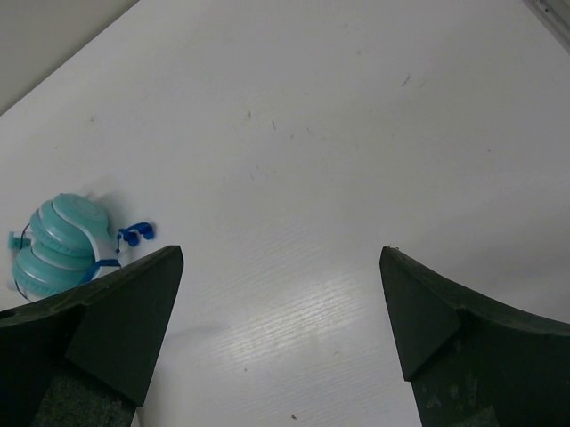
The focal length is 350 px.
extra depth of the spot at <549, 233> over the spot at <421, 356> = 18 cm.
the spot at <509, 68> z distance from camera = 32 cm.
the spot at <391, 375> depth estimate = 31 cm.
the spot at <300, 85> distance from viewpoint = 40 cm.
the spot at <499, 398> vs the spot at <118, 153> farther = The spot at <118, 153>.
